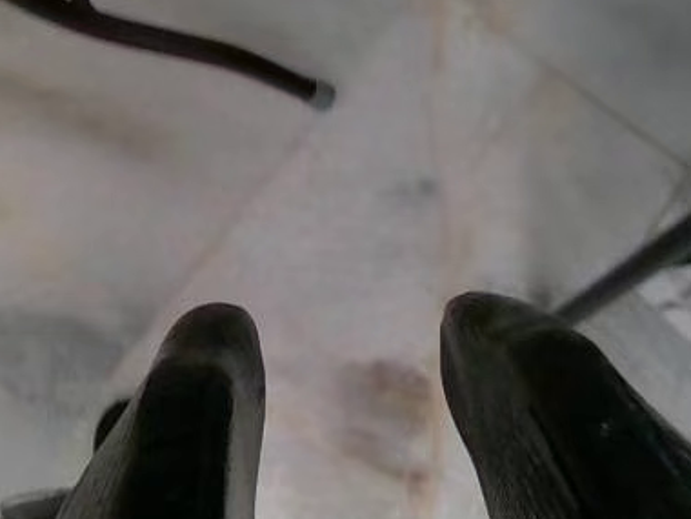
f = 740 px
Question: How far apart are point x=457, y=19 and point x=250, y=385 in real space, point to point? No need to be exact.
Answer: Somewhere around 689 mm.

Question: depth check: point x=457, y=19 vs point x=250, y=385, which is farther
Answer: Point x=457, y=19, by depth.

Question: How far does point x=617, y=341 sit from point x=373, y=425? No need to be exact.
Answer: Around 249 mm, point to point.

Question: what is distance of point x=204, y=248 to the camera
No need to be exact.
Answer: 641 mm or so.

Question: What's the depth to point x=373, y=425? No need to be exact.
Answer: 652 mm or so.

